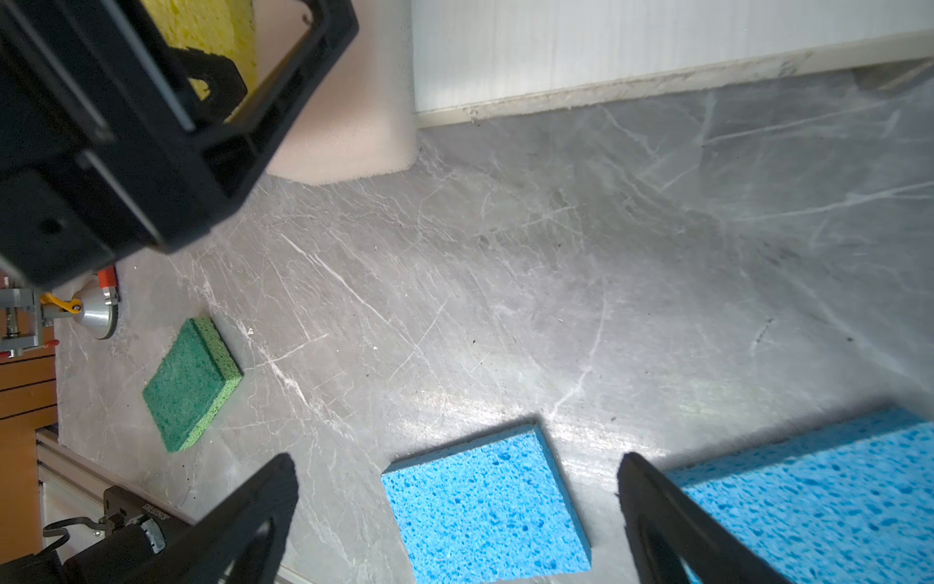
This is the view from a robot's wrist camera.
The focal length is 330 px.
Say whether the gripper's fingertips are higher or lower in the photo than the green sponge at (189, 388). Lower.
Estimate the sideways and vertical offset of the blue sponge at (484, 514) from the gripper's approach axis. Right by 1.7 cm and down by 12.7 cm.
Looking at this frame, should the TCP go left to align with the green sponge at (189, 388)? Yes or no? Yes.
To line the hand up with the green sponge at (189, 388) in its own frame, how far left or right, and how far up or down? Left by 25.6 cm and down by 13.3 cm.
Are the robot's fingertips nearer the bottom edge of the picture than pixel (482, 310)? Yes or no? Yes.
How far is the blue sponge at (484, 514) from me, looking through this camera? About 20.9 cm.
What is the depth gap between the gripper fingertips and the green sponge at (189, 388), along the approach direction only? About 17.3 cm.
